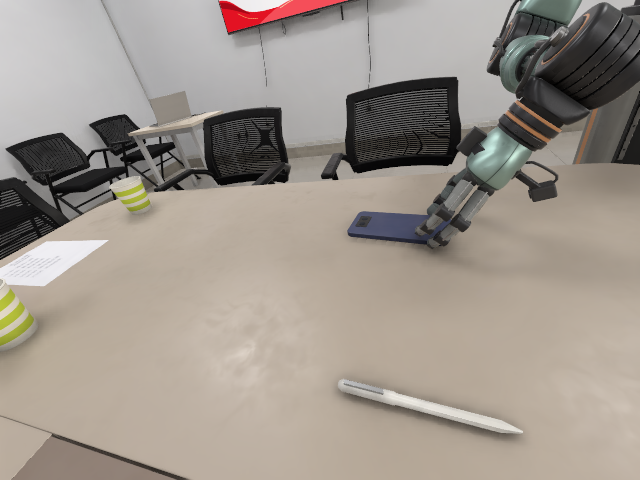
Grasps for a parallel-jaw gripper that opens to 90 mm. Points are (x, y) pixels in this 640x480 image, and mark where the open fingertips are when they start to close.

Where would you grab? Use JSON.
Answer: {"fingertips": [[419, 428], [421, 390]]}

